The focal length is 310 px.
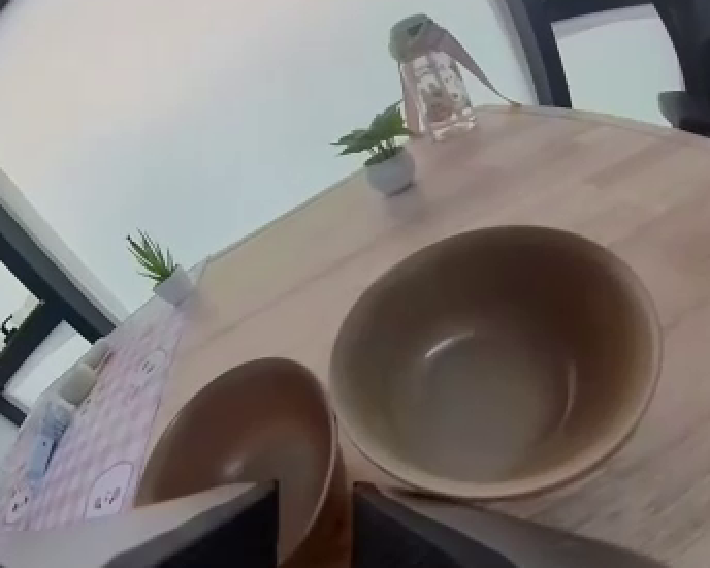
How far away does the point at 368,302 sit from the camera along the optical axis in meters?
0.145

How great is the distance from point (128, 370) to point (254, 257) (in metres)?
0.258

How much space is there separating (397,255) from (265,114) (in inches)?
28.15

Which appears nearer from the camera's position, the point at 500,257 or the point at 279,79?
the point at 500,257

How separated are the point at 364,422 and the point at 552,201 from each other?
9.11 inches

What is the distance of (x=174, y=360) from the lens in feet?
1.064

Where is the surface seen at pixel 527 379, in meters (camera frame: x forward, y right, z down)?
(0.127, 0.077, 0.040)

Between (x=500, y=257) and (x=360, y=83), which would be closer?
(x=500, y=257)

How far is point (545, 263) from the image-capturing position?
0.127m

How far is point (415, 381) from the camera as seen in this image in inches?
5.82

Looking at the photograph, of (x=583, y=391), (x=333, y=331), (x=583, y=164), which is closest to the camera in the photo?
(x=583, y=391)

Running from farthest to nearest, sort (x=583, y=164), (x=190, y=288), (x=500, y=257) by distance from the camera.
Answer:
(x=190, y=288), (x=583, y=164), (x=500, y=257)

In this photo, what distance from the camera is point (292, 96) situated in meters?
0.769

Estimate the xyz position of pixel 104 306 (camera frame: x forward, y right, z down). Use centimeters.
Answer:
(91.6, -90.3, 5.6)

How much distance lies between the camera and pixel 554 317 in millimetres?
127

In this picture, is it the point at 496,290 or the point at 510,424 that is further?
the point at 496,290

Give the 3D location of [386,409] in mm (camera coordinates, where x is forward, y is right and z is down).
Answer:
(131, 15, 55)

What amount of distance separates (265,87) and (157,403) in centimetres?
80.1

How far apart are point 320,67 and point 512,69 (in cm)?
57.4

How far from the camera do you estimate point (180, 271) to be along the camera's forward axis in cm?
47.6

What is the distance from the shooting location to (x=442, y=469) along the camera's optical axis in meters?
0.117

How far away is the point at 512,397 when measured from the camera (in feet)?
0.407

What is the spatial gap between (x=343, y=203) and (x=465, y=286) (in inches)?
12.75
